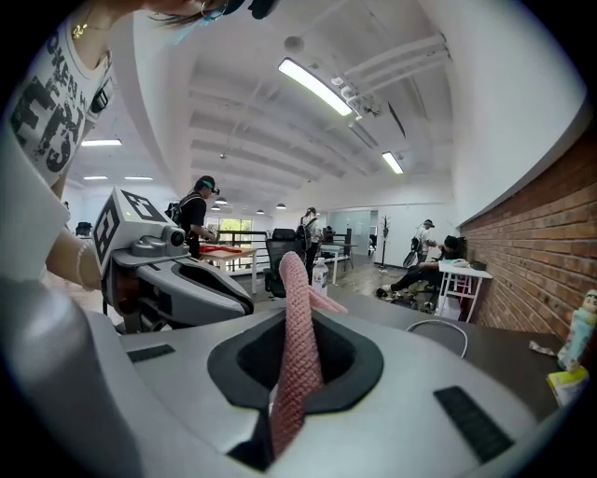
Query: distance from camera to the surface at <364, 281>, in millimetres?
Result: 3193 millimetres
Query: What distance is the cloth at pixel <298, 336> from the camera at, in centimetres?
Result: 7.2 centimetres
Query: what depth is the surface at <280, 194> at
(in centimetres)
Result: 576.2 centimetres
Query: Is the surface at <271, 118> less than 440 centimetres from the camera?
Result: Yes
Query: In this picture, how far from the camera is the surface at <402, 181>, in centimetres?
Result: 404.6 centimetres
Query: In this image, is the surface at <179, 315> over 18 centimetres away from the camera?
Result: No
